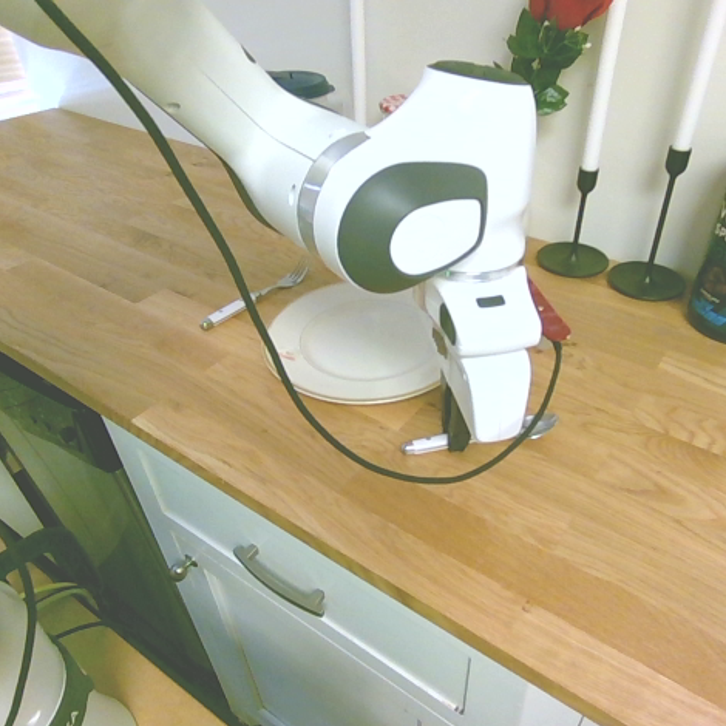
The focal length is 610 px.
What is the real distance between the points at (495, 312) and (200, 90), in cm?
23.7
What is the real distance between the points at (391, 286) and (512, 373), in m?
0.120
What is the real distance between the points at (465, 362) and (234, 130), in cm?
21.9
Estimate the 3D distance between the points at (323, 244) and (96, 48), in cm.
15.7
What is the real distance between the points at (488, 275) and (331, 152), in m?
0.144
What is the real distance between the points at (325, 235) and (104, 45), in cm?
15.1
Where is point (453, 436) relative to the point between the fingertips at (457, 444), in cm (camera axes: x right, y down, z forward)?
-0.6, -1.1, -2.8
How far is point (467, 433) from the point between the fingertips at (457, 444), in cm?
3.1
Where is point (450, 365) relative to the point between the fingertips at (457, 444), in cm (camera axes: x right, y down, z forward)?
-1.3, -7.8, -9.2
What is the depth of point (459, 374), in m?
0.497
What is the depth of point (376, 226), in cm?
35.3
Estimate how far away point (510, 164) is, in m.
0.402
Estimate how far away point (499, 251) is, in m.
0.443
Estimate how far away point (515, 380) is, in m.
0.449
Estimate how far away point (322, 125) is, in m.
0.402
